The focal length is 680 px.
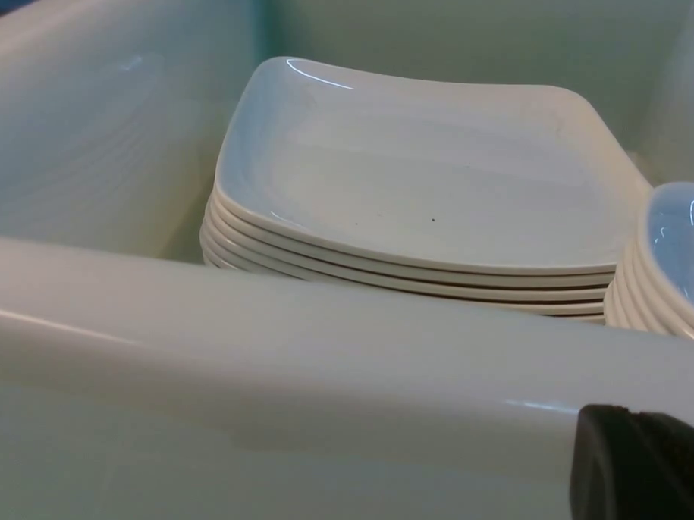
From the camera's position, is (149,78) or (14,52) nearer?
(14,52)

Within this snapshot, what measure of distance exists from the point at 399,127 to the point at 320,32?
0.619 ft

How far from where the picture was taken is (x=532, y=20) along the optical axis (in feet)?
1.83

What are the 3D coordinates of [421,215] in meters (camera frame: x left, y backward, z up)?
(-0.039, -0.361, 0.023)

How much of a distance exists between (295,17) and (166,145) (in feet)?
0.82

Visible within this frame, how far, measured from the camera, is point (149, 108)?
1.195ft

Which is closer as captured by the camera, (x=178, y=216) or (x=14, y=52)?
(x=14, y=52)

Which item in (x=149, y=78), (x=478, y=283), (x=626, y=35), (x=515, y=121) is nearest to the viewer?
(x=478, y=283)

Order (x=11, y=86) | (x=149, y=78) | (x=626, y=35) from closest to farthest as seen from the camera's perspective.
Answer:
(x=11, y=86), (x=149, y=78), (x=626, y=35)

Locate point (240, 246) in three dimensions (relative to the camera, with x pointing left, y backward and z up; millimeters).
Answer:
(49, -319, 6)

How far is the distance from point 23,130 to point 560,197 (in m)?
0.28

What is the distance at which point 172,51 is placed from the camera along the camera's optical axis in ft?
1.28

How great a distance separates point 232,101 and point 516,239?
245 mm

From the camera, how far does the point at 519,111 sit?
0.47 metres

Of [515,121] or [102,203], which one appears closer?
[102,203]

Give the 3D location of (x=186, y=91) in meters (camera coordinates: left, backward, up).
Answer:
(0.094, -0.413, 0.100)

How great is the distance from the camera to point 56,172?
282 mm

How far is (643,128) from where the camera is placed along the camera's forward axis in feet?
1.93

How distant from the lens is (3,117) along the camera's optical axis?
0.807 feet

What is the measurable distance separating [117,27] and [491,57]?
34.7cm

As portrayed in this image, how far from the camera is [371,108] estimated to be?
0.46 m

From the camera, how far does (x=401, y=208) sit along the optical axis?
365 mm

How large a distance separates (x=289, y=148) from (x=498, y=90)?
17.2cm
